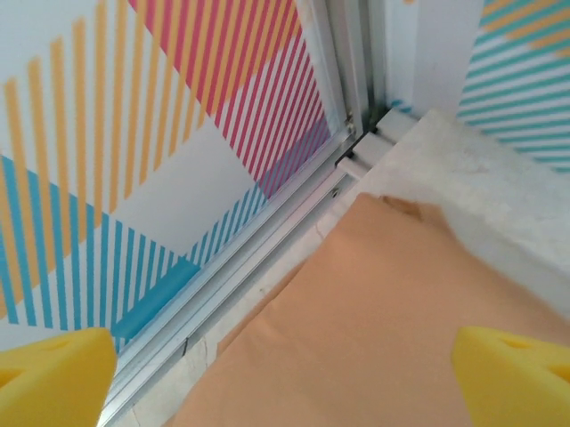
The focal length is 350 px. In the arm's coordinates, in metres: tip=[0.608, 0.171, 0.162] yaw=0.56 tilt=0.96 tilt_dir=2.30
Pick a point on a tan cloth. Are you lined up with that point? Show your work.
Tan cloth: at (347, 349)
Spot straight below the gripper: (329, 371)
Gap right in the picture ~ 0.011 m
Gap up in the picture ~ 0.011 m
Picture right, in the arm's axes = (cos(yaw), sin(yaw)) = (cos(0.56), sin(0.56)) = (0.847, 0.531)
Picture up, in the arm's axes = (-sin(yaw), cos(yaw)) = (-0.531, 0.847)
Move = gap right * picture right + gap up * picture up = 0.011 * (0.847, 0.531) + 0.011 * (-0.531, 0.847) = (0.003, 0.015) m
Goal = tip + move = (0.608, 0.171) + (0.003, 0.015) = (0.611, 0.186) m
Distance to move = sqrt(0.003**2 + 0.015**2) = 0.015 m
Lined up (within 0.02 m)? 0.015 < 0.02, so yes
